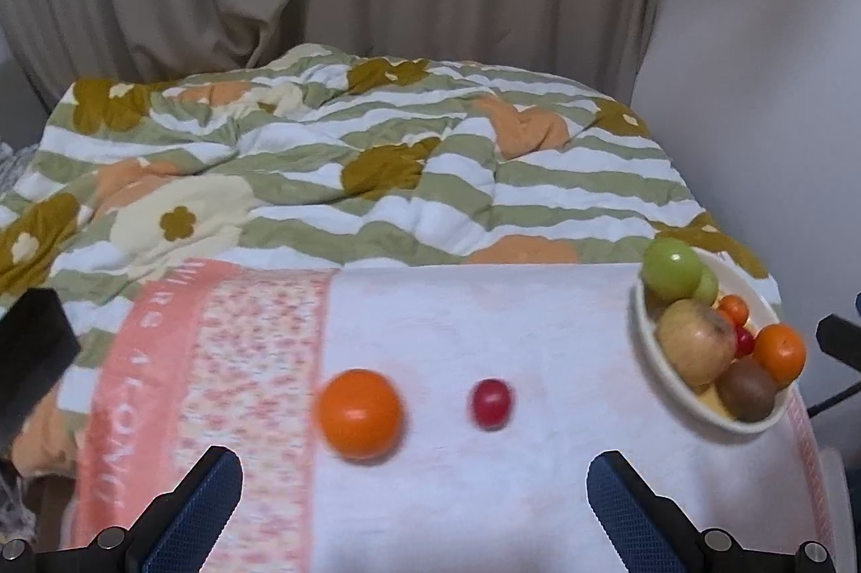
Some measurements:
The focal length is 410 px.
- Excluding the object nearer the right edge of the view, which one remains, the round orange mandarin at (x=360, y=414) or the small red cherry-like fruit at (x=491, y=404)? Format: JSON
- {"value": "the round orange mandarin"}
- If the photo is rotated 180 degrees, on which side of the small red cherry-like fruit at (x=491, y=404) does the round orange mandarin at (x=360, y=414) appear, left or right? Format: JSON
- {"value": "right"}
